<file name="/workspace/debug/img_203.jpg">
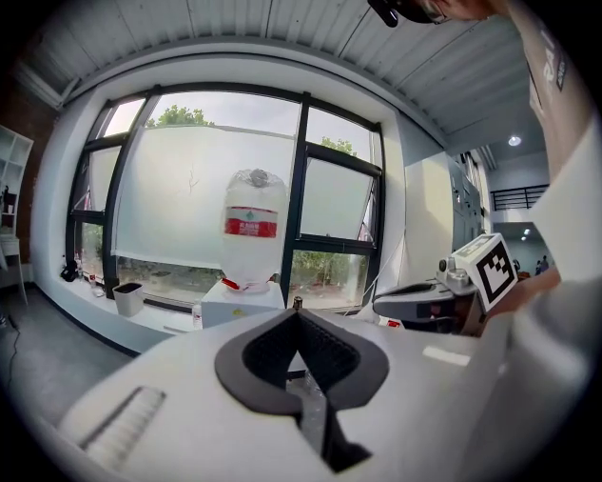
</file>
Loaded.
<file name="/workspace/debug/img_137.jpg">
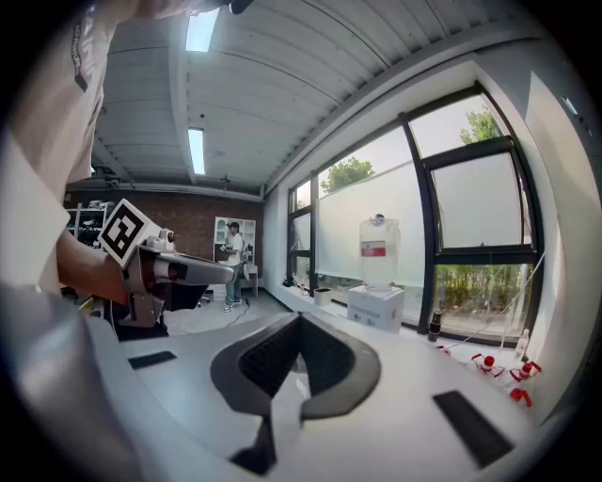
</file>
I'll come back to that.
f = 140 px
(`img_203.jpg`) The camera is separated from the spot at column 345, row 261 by 140 cm.
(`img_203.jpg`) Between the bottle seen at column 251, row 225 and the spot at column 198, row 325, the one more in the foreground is the bottle seen at column 251, row 225.
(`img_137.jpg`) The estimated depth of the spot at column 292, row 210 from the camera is 322 cm.
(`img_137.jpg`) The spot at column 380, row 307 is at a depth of 72 cm.
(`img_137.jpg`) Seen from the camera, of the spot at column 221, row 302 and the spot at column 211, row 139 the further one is the spot at column 221, row 302.
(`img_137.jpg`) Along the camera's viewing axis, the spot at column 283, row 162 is 272 cm out.
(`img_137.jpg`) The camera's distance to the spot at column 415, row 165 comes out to 102 cm.
